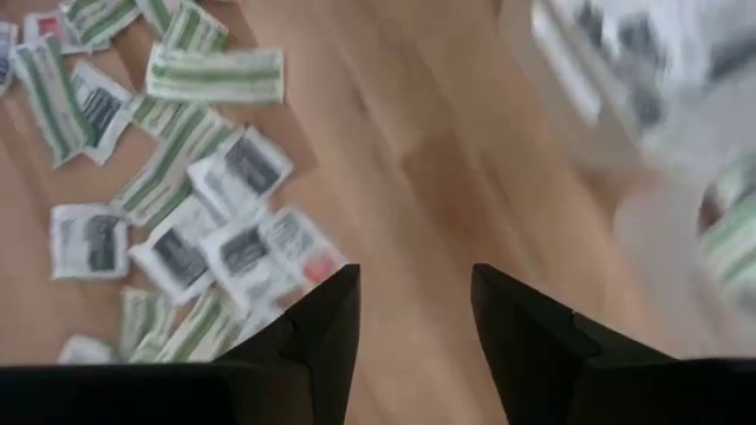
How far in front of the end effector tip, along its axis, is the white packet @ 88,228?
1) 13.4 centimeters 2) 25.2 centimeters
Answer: 1) 13.4 centimeters
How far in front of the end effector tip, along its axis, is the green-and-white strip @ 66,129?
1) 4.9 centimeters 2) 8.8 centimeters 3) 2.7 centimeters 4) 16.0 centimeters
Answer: 4) 16.0 centimeters
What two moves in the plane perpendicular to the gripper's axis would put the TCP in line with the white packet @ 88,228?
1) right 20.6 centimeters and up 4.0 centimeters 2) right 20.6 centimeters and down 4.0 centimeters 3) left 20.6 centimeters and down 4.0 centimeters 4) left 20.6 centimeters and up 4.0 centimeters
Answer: 3) left 20.6 centimeters and down 4.0 centimeters
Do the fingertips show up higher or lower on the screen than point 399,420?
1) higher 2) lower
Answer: 1) higher
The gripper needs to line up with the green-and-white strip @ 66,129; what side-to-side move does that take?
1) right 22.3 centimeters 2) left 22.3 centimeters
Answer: 2) left 22.3 centimeters
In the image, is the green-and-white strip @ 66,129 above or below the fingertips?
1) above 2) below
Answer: 1) above
